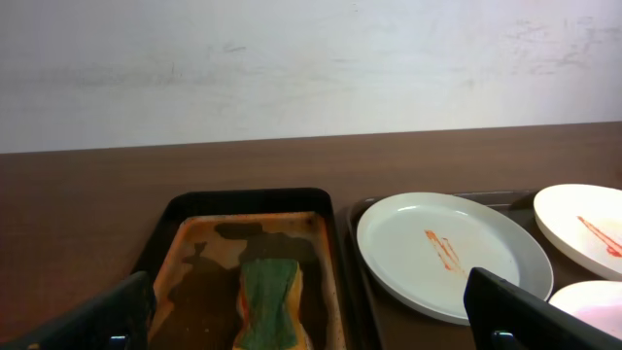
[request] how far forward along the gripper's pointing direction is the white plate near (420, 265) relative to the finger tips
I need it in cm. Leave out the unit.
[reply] 18.4
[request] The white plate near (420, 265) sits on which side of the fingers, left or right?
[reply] right
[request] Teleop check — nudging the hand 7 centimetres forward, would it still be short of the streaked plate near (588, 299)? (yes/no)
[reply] Yes
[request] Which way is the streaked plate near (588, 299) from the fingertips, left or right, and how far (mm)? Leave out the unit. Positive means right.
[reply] 246
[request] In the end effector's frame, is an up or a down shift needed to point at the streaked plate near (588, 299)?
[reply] down
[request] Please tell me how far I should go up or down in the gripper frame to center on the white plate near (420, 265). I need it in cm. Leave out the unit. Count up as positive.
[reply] -15.7
